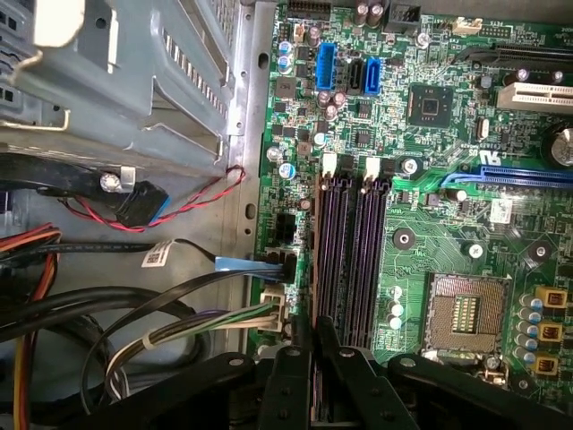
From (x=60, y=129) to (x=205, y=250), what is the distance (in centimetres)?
13.1

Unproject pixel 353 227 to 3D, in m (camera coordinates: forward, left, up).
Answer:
(0.187, -0.035, -0.004)

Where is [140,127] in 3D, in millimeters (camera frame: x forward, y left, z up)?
(88, 37, 23)

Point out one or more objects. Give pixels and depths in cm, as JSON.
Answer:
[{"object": "open CPU socket", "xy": [461, 313], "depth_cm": 19.3}, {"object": "ram", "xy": [313, 260], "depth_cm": 18.4}, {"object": "metal drive cage", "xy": [117, 81], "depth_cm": 6.9}]

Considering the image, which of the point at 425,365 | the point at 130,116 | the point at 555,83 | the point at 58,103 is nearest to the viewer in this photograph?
the point at 58,103

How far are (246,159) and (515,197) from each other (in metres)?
0.149

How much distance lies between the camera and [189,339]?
0.687 ft

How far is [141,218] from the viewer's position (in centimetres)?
16.2

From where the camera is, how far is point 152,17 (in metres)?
0.084

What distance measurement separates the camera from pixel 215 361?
10.4 centimetres

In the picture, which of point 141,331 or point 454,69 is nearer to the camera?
point 454,69

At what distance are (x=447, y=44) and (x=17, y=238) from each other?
23.2 cm

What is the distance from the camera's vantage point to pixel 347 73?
7.28 inches

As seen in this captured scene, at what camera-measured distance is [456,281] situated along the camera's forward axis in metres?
0.191

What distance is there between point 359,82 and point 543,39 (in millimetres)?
101

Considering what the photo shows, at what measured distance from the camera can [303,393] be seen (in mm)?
89

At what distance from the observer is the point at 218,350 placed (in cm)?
20.8

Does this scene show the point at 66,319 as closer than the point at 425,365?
No
